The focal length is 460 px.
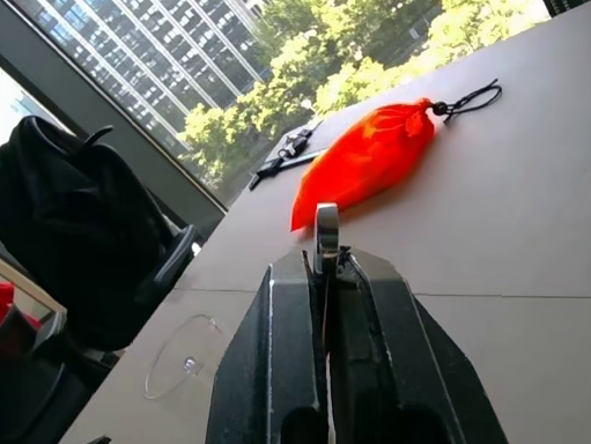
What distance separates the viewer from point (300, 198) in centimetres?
57.7

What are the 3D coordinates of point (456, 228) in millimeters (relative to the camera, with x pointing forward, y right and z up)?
(390, 132, -6)

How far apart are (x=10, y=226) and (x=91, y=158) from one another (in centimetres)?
19.9

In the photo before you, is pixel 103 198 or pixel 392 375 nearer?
pixel 392 375

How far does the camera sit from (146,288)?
851mm

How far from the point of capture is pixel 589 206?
0.318m

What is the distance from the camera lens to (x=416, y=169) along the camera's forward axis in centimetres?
50.1

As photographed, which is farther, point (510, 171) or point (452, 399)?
point (510, 171)

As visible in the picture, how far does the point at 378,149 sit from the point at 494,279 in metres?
0.227

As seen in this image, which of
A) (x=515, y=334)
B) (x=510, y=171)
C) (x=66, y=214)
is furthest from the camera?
(x=66, y=214)

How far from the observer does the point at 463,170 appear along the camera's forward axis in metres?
0.446

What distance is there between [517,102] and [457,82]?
127 millimetres

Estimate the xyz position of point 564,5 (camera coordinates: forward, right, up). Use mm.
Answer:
(593, 331, 267)

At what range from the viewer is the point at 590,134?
36.4 centimetres

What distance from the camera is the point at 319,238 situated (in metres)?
0.090

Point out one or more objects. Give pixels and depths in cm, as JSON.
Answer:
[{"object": "black bag", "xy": [72, 228], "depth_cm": 86.7}]

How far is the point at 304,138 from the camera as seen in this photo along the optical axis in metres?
0.822
